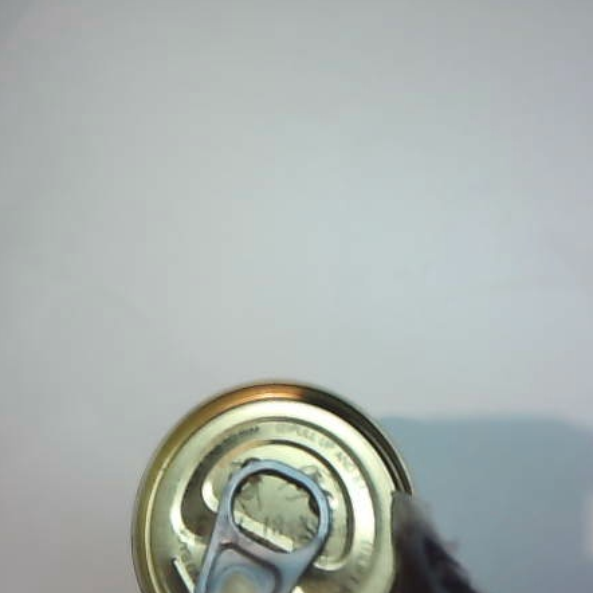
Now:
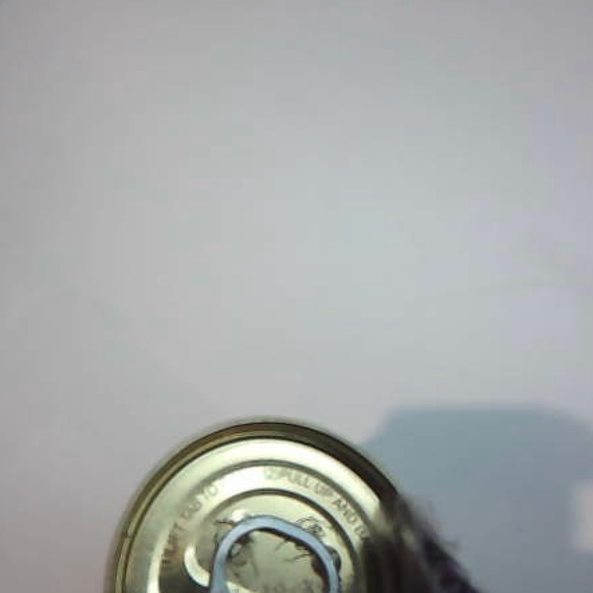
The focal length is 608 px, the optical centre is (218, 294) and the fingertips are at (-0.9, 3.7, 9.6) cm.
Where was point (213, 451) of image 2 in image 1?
[236, 409]
